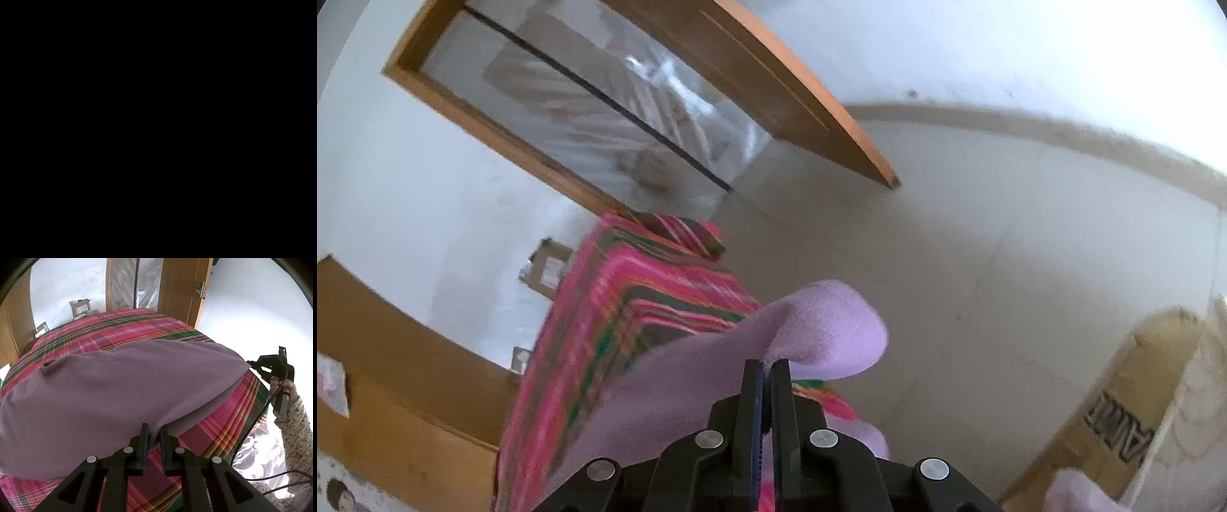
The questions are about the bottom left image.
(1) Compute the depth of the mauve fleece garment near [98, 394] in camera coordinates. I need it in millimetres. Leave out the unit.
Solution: 146
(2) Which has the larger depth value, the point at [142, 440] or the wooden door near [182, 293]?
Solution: wooden door near [182, 293]
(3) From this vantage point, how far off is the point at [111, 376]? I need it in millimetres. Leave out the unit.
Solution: 165
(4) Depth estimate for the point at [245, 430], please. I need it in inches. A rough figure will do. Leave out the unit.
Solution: 6
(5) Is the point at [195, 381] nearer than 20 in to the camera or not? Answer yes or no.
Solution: Yes.
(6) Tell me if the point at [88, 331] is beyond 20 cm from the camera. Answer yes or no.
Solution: Yes.
